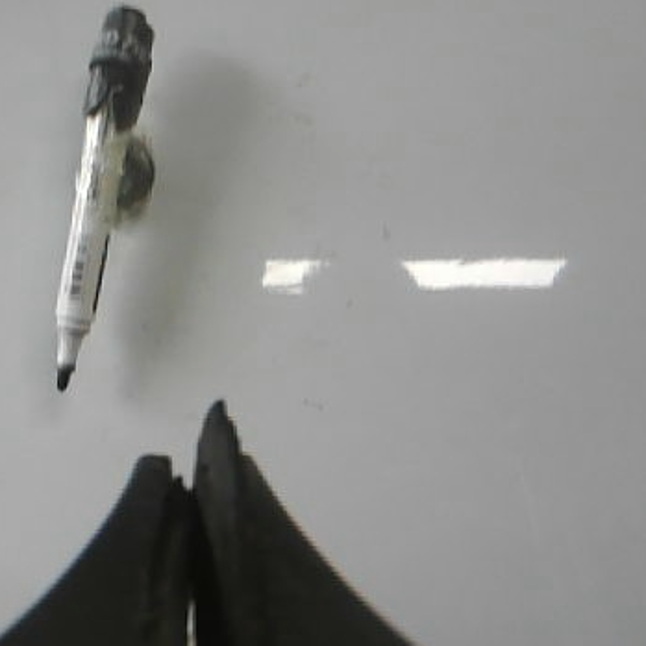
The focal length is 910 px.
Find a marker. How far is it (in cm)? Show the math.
Location: (121, 58)
Opposite edges: (85, 333), (130, 8)
Size in pixels = √((130 - 85)² + (333 - 8)²) = 328 px
Real size ≈ 11.5 cm
Distance from the camera = focal length × real size / size in pixels = 910 × 11.5 / 328 = 31.9 cm
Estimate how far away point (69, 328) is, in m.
0.326
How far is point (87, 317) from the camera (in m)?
0.327
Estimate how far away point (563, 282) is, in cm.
34.7
